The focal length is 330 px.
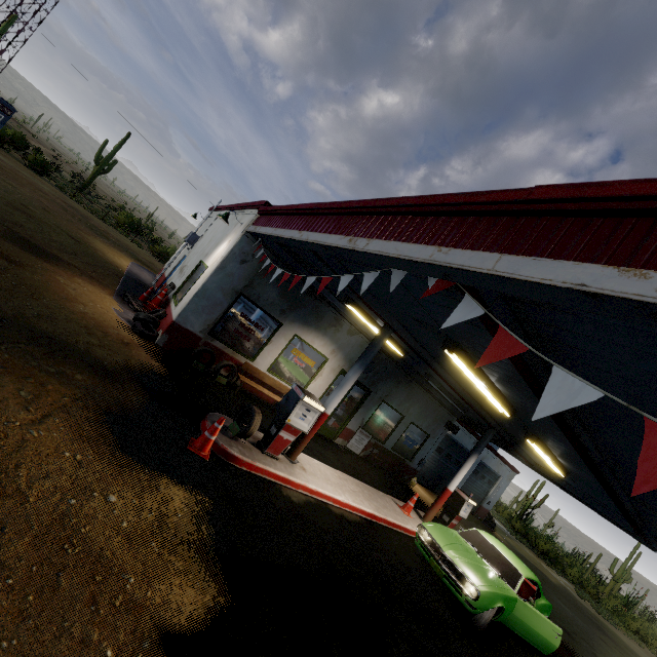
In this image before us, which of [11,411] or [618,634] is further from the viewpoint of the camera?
[618,634]

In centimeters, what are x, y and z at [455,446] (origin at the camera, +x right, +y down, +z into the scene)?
(733, 679, 1898)

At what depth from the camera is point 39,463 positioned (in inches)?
135

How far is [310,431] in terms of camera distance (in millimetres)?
7695

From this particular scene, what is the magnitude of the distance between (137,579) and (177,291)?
9608 millimetres

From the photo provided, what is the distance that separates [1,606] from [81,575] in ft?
1.94

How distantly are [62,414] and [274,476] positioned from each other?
3.84 m

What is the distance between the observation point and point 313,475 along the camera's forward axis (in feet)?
25.7

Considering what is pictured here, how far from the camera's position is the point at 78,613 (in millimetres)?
2541

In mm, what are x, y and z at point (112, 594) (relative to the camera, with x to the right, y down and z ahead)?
(-1872, 2308, 2846)

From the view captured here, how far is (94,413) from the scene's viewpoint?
4758 millimetres

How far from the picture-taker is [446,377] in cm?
907

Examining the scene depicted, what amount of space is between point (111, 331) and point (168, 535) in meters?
5.50

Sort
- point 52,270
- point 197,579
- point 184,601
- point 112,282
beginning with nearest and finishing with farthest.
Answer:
1. point 184,601
2. point 197,579
3. point 52,270
4. point 112,282

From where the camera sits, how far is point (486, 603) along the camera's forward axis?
672 cm

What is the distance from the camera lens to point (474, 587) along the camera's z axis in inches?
263

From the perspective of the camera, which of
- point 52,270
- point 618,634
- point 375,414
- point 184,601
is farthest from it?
point 618,634

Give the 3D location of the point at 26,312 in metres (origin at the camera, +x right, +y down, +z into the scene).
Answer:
(-5.36, -0.28, 5.83)

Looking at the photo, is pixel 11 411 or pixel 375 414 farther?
pixel 375 414

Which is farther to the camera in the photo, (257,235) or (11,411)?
(257,235)

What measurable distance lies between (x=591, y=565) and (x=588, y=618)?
1599 inches

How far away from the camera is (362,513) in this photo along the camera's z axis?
27.0 ft

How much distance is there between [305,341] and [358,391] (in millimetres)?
3474
